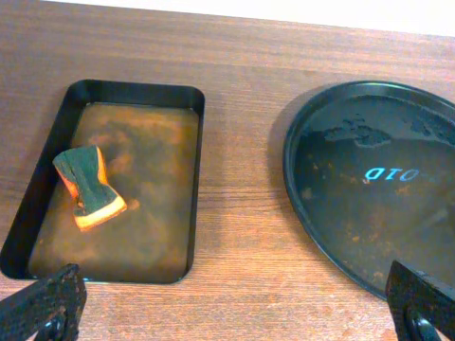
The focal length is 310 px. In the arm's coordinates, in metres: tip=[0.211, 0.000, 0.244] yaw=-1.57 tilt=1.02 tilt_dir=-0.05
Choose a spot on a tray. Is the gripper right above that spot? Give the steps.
Tray: at (427, 236)
Going straight down, the gripper lands at: (212, 338)
Gap right in the picture ≈ 0.270 m
Gap up in the picture ≈ 0.121 m
Picture right, in the arm's axes = (cos(yaw), sin(yaw)) = (cos(-1.57), sin(-1.57)) = (0.001, -1.000)
Picture up, in the arm's axes = (-sin(yaw), cos(yaw)) = (1.000, 0.001)
Move = gap right × picture right + gap up × picture up = 0.270 × (0.001, -1.000) + 0.121 × (1.000, 0.001) = (0.121, -0.270) m
Target = tip + move = (0.211, 0.000) + (0.121, -0.270) = (0.332, -0.270) m
Distance to move = √(0.121² + (-0.270)²) = 0.296 m
Lined up (within 0.02 m)? 0.296 ≥ 0.02, so no
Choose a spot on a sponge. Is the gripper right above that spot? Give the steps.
Sponge: at (88, 188)
Going straight down, the gripper lands at: (212, 338)
Gap right in the picture ≈ -0.149 m
Gap up in the picture ≈ 0.145 m
Picture right, in the arm's axes = (cos(yaw), sin(yaw)) = (cos(-1.57), sin(-1.57)) = (0.001, -1.000)
Picture up, in the arm's axes = (-sin(yaw), cos(yaw)) = (1.000, 0.001)
Move = gap right × picture right + gap up × picture up = -0.149 × (0.001, -1.000) + 0.145 × (1.000, 0.001) = (0.145, 0.149) m
Target = tip + move = (0.211, 0.000) + (0.145, 0.149) = (0.356, 0.149) m
Distance to move = √(0.145² + 0.149²) = 0.208 m
Lined up (within 0.02 m)? 0.208 ≥ 0.02, so no
